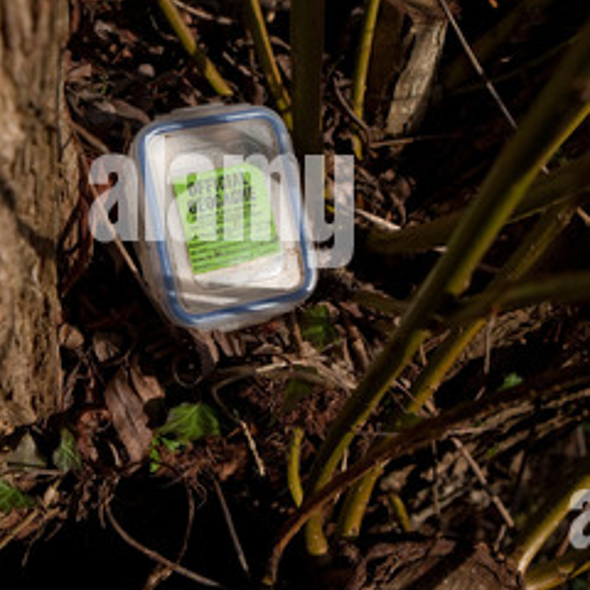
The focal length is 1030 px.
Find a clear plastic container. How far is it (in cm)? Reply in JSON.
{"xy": [222, 217], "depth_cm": 70.8}
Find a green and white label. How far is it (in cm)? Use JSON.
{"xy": [224, 217], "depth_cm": 70.9}
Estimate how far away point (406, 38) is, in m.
0.77
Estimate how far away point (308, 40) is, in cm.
71.1
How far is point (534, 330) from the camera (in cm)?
83.2
